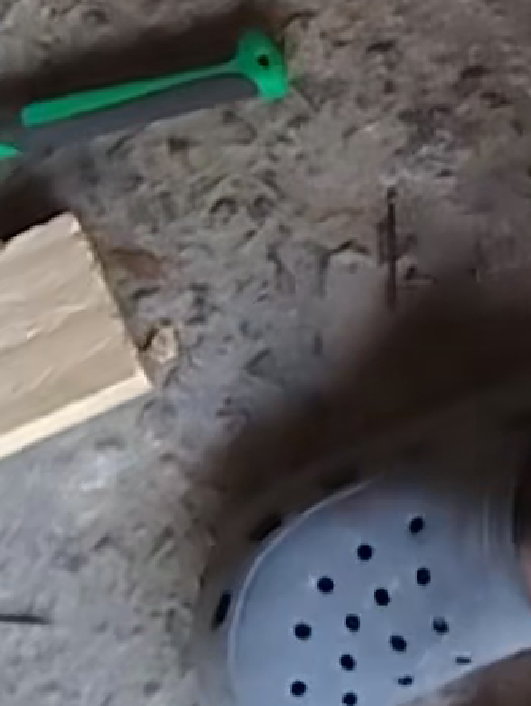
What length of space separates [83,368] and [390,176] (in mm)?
209

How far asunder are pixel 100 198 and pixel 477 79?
0.237 m

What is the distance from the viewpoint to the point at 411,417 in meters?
0.569

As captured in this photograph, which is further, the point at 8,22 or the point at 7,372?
the point at 8,22

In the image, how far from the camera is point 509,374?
57.5 centimetres

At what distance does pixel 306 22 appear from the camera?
0.620 m

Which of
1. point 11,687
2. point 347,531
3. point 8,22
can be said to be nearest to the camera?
point 347,531

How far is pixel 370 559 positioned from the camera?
0.503 m

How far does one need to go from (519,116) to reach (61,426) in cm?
31.9

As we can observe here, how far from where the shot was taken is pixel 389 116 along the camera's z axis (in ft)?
1.997

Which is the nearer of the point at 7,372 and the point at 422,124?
the point at 7,372

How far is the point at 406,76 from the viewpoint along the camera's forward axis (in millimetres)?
612

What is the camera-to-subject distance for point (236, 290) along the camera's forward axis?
0.598 metres

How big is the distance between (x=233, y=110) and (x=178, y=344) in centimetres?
14.5

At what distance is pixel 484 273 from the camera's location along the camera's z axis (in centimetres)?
59.1

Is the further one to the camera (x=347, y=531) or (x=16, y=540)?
(x=16, y=540)

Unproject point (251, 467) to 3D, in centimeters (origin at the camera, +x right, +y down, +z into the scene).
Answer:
(-0.7, 6.3, 58.0)

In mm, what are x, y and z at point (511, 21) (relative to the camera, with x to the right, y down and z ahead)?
(150, -203, 613)

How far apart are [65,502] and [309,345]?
6.32 inches

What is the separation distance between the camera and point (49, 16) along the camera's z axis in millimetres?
630

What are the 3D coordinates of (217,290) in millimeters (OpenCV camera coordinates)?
(-27, -37, 599)

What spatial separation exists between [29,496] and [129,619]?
0.286 feet

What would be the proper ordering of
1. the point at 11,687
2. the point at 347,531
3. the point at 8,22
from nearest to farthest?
the point at 347,531
the point at 11,687
the point at 8,22
